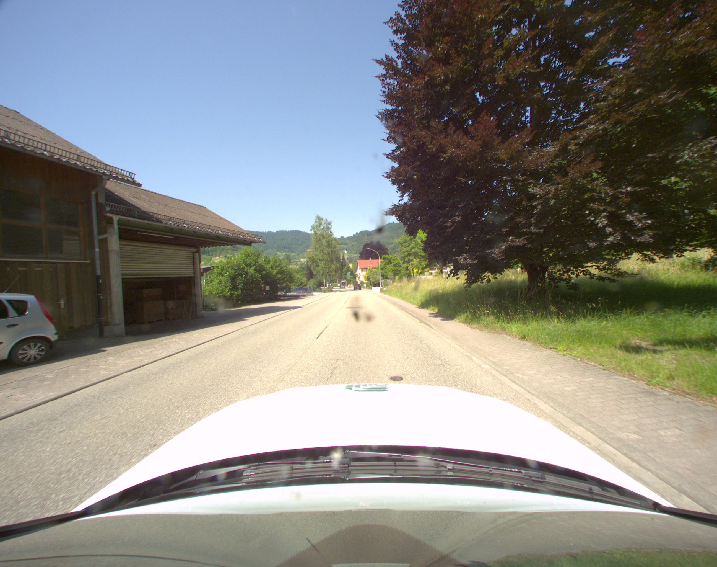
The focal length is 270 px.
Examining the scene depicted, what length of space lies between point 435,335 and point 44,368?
8955 millimetres

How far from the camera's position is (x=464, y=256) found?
7355 mm

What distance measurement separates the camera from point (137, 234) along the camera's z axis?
13.1 m

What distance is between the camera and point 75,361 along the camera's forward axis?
19.8 feet

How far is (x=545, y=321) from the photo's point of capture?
6.74 m

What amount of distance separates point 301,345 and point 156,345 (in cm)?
461

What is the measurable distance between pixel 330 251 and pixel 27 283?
170 feet

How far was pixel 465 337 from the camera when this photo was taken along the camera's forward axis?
23.0ft

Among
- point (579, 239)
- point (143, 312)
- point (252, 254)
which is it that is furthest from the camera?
point (252, 254)

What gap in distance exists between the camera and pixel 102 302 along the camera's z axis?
9006 mm

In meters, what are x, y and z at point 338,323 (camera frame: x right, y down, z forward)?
(-0.96, 1.61, 10.42)

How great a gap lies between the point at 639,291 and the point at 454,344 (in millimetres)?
7680

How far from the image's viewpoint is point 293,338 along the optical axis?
7.82 meters

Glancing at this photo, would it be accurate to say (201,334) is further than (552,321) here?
Yes

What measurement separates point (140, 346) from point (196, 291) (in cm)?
1192

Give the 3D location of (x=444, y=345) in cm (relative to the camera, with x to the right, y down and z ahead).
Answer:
(193, 152, 644)

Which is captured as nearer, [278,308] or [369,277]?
[278,308]

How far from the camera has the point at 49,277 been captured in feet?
25.4

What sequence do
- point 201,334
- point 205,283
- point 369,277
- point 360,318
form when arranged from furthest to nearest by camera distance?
point 369,277 > point 205,283 > point 360,318 > point 201,334

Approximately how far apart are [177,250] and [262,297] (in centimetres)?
1528

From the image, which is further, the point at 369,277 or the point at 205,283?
the point at 369,277

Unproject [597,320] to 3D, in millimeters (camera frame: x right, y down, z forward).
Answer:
(5454, 879, 6258)

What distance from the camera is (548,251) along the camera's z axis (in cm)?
725
